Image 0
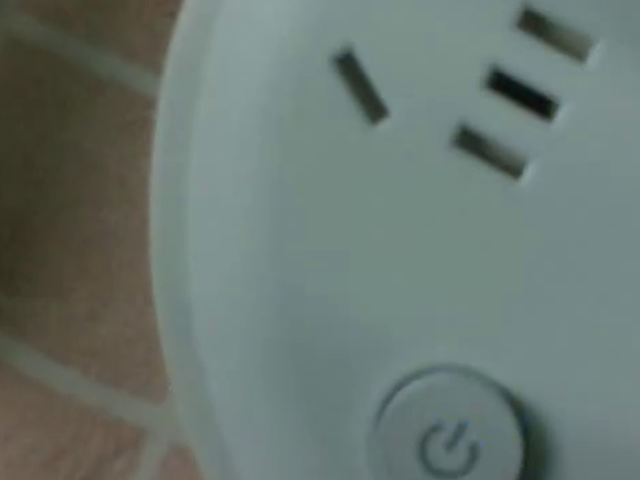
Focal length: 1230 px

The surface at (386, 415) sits 127 mm from the camera.
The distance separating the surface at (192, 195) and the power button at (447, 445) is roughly 38 mm.
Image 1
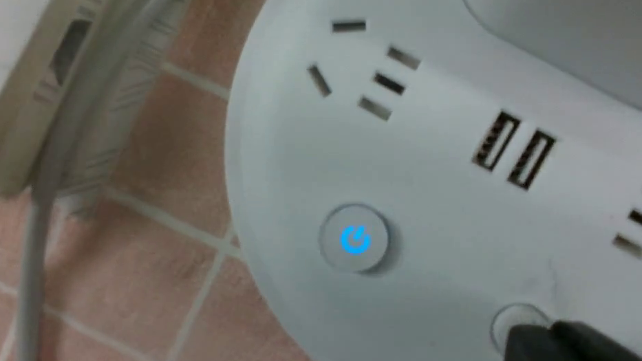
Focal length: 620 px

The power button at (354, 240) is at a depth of 149 mm.
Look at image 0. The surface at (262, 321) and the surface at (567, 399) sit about 33 mm from each other.
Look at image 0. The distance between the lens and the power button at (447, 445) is 126 mm.
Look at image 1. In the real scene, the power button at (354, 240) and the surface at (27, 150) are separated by 89 mm, point to point.
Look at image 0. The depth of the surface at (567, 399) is 126 mm.
